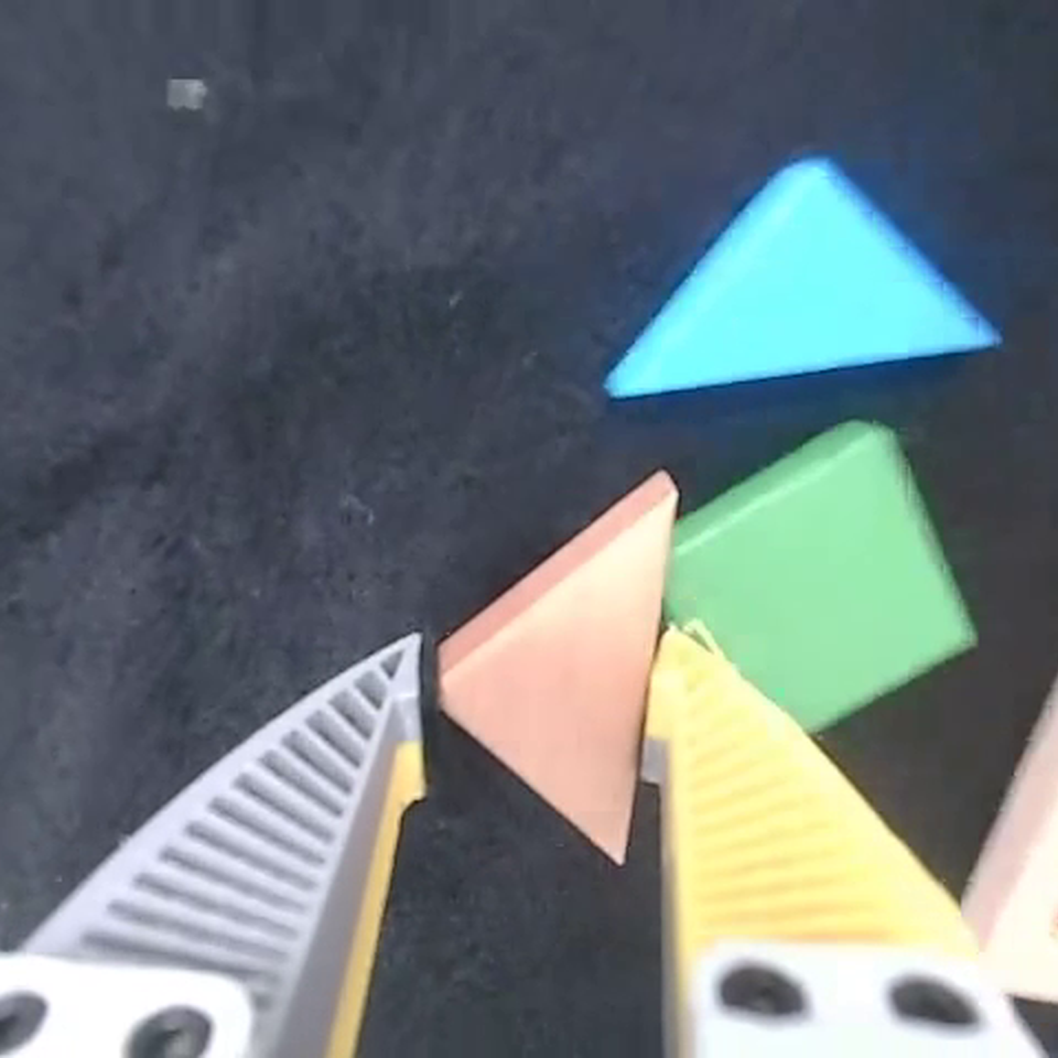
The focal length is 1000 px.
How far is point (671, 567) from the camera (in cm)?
13.5
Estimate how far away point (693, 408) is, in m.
0.135
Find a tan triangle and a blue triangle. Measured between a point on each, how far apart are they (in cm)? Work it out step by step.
Tan triangle: at (560, 695), depth ~ 12.1 cm
Blue triangle: at (807, 289), depth ~ 12.6 cm
Offset in the image plane ~ 5.9 cm
Depth offset = 12.6 - 12.1 = 0.5 cm
Straight-line distance = sqrt(offset in the image plane**2 + depth offset**2) = sqrt(5.9**2 + 0.5**2) = 5.9 cm
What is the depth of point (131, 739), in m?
0.142
